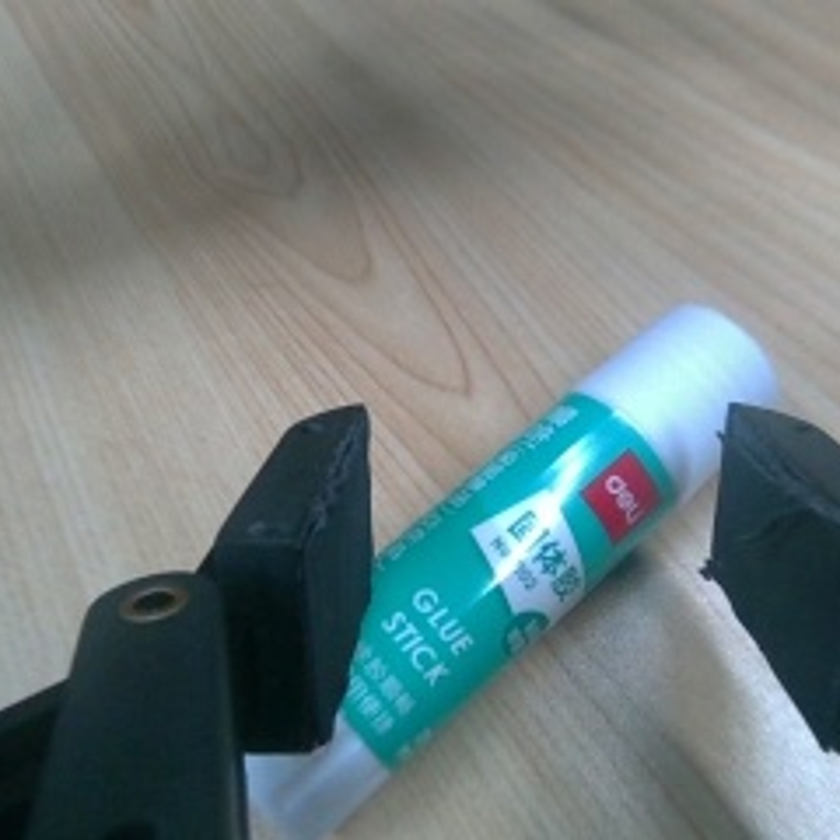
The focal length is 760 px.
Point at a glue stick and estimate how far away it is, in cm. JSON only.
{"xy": [565, 526], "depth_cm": 10.5}
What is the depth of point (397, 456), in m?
0.141
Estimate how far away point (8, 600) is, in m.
0.133
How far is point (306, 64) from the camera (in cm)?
21.7
